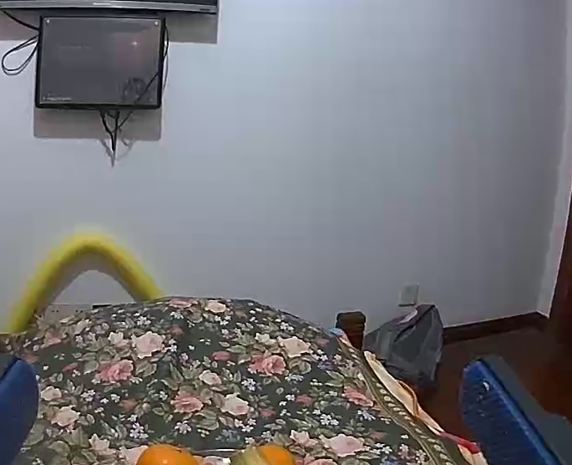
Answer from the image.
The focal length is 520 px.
Question: From where this photo was taken, how far away is the surface at [333, 53]? Measure in centimetres. Roughly is fine. Write numbers in words.
Answer: one hundred seventy-four centimetres

Question: what is distance of the surface at [494, 39] to the camera
Measure in centimetres. Roughly is fine. Write numbers in words.
Answer: one hundred ninety-six centimetres

Question: camera to the surface at [248, 261] distance pls
Measure in centimetres. Roughly is fine. Write numbers in words.
Answer: one hundred eighty-two centimetres

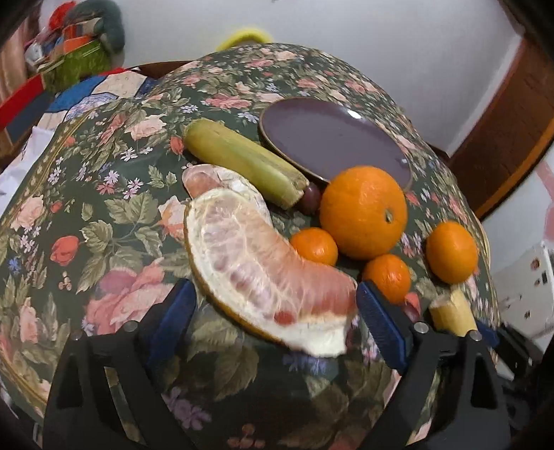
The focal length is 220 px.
Question: From where this photo was taken, how far away is the peeled pink pomelo wedge @ [255, 267]? Measure in centimetres. Roughly is fine. Write numbers in words.
Answer: ten centimetres

Question: what is distance of the surface at [165, 151] to the camera
Measure in centimetres. Roughly is fine. Write numbers in words.
Answer: seventeen centimetres

Question: camera to the surface at [169, 70] distance pls
Measure in centimetres. Roughly is fine. Write numbers in words.
Answer: sixty-one centimetres

